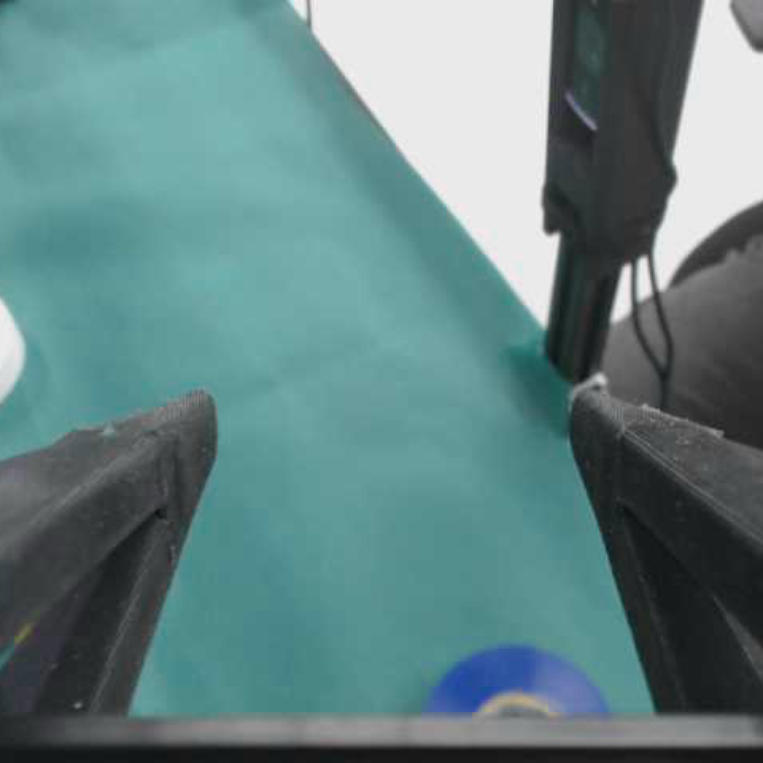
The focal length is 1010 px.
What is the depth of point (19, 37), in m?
0.644
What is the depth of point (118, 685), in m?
0.128
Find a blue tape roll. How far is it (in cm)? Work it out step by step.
Pixel: (517, 679)
Opposite edges: (441, 680), (590, 680)
Size in pixels = 590 − 441 = 149 px
Physical size ≈ 5.7 cm
Depth = focal length × physical size / size in pixels = 1010 × 5.7 / 149 = 38.6 cm
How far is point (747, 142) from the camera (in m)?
1.095
